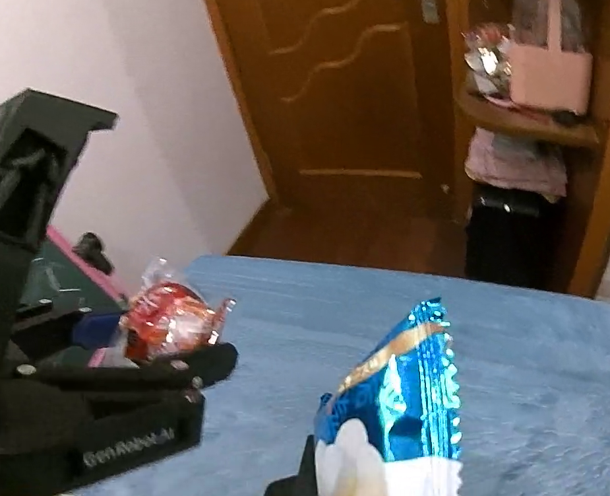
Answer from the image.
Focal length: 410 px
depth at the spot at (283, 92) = 150.4 cm
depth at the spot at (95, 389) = 11.7 cm
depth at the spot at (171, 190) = 133.3 cm
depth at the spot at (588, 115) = 68.0 cm
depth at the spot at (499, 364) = 37.0 cm
